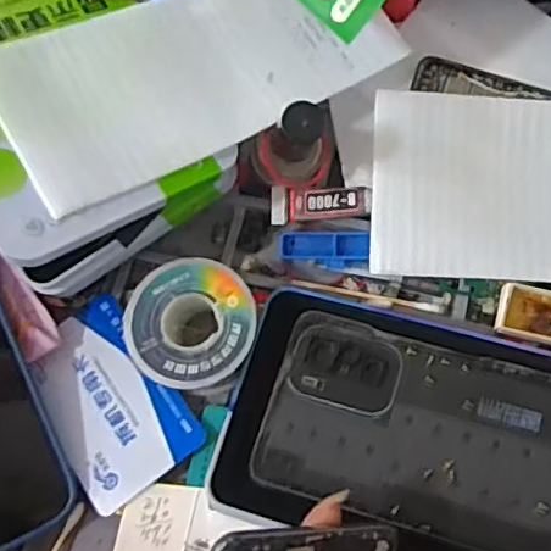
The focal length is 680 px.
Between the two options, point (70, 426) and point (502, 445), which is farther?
point (70, 426)

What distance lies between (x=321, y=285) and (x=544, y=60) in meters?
0.148

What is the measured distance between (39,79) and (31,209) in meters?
0.057

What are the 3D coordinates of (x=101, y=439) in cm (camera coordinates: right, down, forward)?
(-7.4, 7.0, 29.9)

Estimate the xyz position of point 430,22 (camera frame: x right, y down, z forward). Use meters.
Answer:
(0.074, -0.120, 0.321)

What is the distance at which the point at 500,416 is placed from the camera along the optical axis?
27.5cm

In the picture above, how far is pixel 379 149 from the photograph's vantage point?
0.966 feet

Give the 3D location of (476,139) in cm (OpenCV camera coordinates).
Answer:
(8.8, -6.0, 29.6)

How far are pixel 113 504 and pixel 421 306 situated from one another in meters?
0.156

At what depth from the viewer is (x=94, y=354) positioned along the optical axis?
312 mm

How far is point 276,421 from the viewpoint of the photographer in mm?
287

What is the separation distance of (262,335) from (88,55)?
139 millimetres

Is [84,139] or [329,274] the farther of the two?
[329,274]

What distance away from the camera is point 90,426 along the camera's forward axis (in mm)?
302

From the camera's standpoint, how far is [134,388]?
302 millimetres

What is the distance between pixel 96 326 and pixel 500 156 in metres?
0.196

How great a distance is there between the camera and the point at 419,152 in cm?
29.3

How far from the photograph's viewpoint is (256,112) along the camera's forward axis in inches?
11.70

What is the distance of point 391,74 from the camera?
1.017ft

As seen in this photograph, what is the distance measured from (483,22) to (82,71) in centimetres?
18.4

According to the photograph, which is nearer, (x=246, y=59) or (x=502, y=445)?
(x=502, y=445)
